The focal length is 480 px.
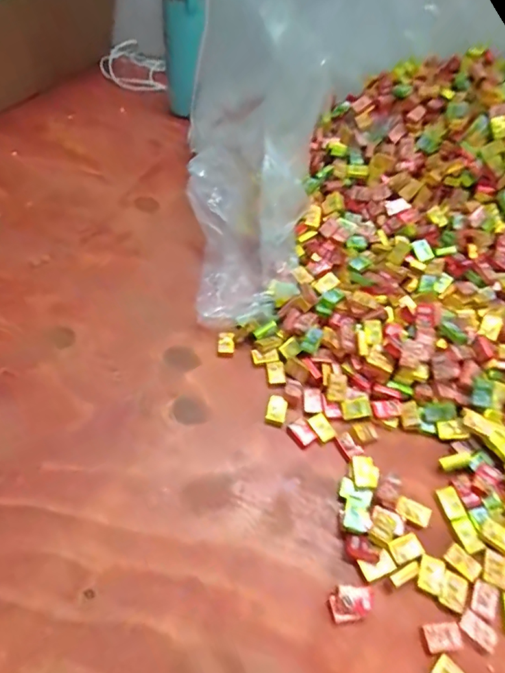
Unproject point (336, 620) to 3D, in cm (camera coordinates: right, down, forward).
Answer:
(6.0, 20.5, 35.3)

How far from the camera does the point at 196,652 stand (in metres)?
0.341

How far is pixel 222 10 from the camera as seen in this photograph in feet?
1.616

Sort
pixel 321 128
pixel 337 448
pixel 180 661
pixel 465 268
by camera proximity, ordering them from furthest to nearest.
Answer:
pixel 321 128 > pixel 465 268 > pixel 337 448 > pixel 180 661

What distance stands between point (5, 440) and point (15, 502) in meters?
0.059

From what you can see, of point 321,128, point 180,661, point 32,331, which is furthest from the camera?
point 321,128

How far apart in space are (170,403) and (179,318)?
0.325ft

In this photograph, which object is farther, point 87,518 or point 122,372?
point 122,372

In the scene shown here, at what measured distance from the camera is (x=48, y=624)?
0.341 meters

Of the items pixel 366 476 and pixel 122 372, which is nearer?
pixel 366 476

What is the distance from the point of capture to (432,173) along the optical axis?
607 mm

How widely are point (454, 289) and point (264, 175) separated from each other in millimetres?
249

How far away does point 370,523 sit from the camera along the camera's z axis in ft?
1.260

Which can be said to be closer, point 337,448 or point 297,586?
point 297,586

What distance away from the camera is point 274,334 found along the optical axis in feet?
1.630

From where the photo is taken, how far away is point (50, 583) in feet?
1.174

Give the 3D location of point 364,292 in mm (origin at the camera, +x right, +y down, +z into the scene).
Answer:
(116, -46, 499)

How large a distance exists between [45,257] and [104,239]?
70mm

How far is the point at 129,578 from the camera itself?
364mm

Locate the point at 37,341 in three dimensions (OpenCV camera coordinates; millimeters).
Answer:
(-220, 5, 484)

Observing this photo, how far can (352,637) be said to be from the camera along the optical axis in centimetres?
35.1

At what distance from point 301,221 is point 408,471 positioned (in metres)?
0.304

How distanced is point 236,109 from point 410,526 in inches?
22.28
